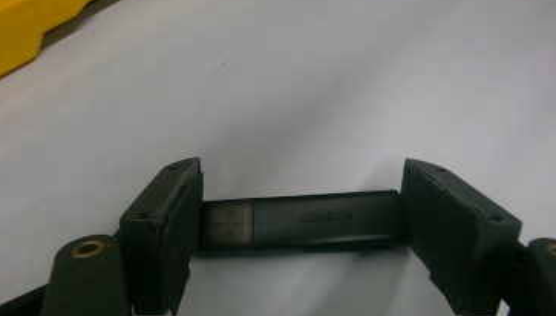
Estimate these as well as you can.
The white tabletop located at (x=346, y=75) appears at a camera distance of 0.14 meters.
In the comparison between the spot at (x=323, y=80) and the USB adapter located at (x=304, y=223), the closer to the camera is the USB adapter located at (x=304, y=223).
In camera coordinates, the spot at (x=170, y=189) has a depth of 0.07 meters.
The straight-line distance between the white tabletop located at (x=346, y=75) and the USB adapter located at (x=304, y=223) is 0.08 meters.
From the viewpoint of this photo, the spot at (x=428, y=74) is 0.14 meters away.
The spot at (x=313, y=151) and the spot at (x=323, y=80) are 0.04 meters apart.
From where the picture was taken, the spot at (x=296, y=129) is about 0.13 meters away.
The depth of the spot at (x=530, y=26) is 0.16 meters.
